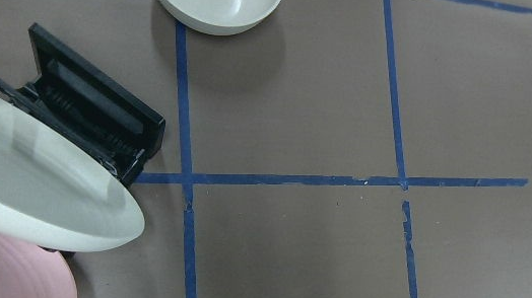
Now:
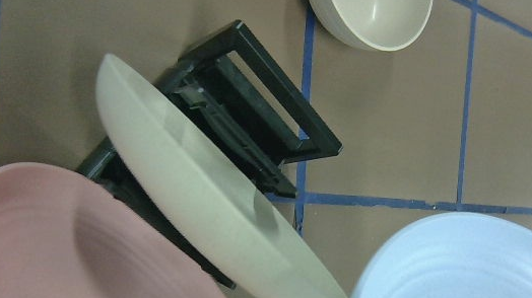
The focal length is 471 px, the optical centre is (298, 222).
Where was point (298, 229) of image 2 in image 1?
[187, 207]
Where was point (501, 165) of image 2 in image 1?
[458, 135]
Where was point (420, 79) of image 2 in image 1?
[324, 60]
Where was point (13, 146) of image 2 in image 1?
out of view
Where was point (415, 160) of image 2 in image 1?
[331, 137]
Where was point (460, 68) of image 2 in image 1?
[377, 44]
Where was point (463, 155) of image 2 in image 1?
[398, 128]
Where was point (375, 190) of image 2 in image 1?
[281, 168]
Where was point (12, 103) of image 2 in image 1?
out of view
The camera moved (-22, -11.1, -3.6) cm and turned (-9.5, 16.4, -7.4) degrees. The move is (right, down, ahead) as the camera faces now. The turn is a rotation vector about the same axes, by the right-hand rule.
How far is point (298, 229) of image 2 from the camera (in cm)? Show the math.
In image 1: (187, 207)
Lens distortion: small
Without the rotation = (187, 207) rotated by (9.5, -16.4, 7.4) degrees = (34, 95)
Shift in x = 34 − 298 = -264 px
Pixels from centre = 34 − 298 = -264 px
Depth = (focal length × move right − pixels from centre × move ahead) / shift = (471 × (-22) − (-264) × (-3.6)) / (-264) = (-10362 − 950.4) / (-264) = -11312.4 / (-264) = 42.9 cm
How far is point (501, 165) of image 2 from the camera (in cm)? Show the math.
In image 1: (458, 135)
Lens distortion: small
Without the rotation = (458, 135) rotated by (9.5, -16.4, 7.4) degrees = (336, 71)
Shift in x = 336 − 501 = -165 px
Pixels from centre = 336 − 298 = 38 px
Depth = (focal length × move right − pixels from centre × move ahead) / shift = (471 × (-22) − 38 × (-3.6)) / (-165) = (-10362 − (-136.8)) / (-165) = -10225.2 / (-165) = 62.0 cm
